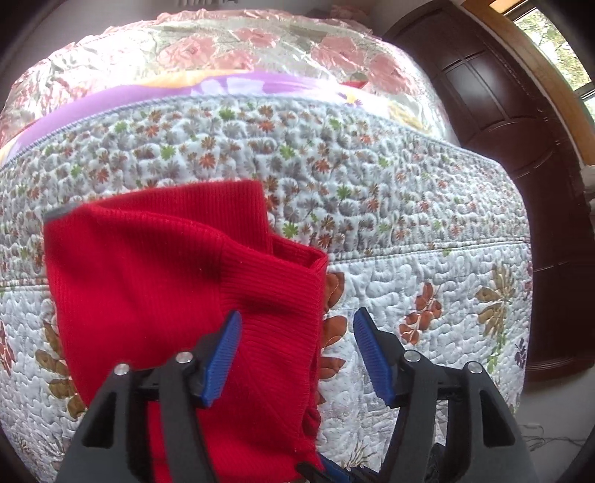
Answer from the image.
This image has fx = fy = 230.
Between the point at (164, 266) and the point at (423, 352), the object deeper in the scene is the point at (423, 352).
The estimated depth of the point at (198, 253) from the camera is 13.7cm.
The camera's distance to the point at (126, 276) comes out to 12.5cm.
The point at (367, 188) lies at roughly 20.6cm from the camera.
The Euclidean distance from the point at (198, 115) to the point at (280, 55) measures 64.3cm.
Judging by eye, the point at (280, 55) is 53.2cm from the camera.
The camera's distance to the point at (198, 115) comes out to 15.2cm.
